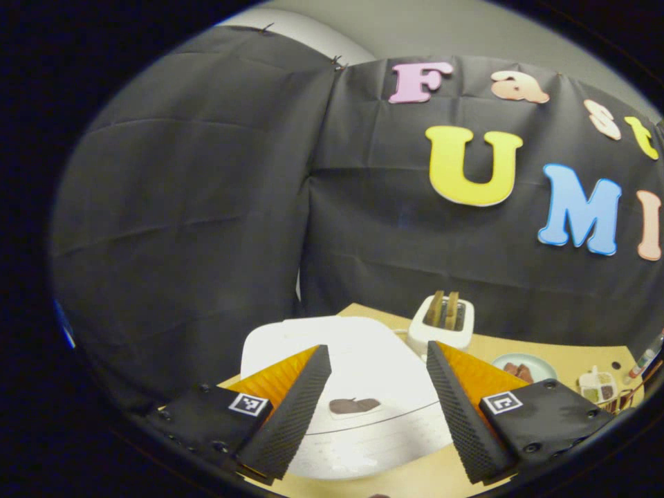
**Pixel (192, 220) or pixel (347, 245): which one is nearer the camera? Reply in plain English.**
Going with pixel (192, 220).

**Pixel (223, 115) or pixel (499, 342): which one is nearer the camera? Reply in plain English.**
Going with pixel (499, 342).

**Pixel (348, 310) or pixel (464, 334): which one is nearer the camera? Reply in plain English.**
Going with pixel (464, 334).

